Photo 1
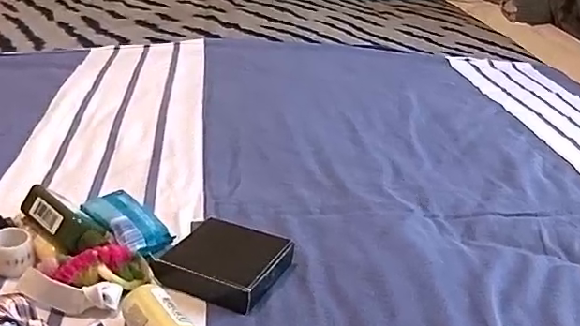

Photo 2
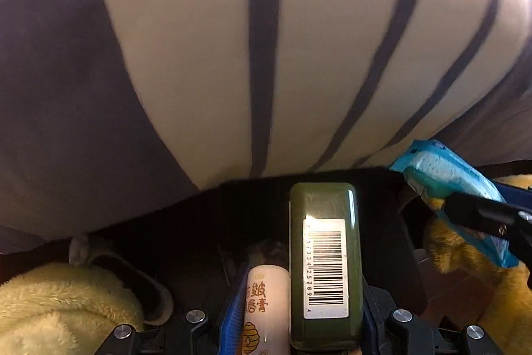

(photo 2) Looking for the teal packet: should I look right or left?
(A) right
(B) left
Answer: A
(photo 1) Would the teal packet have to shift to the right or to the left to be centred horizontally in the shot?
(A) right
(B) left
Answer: A
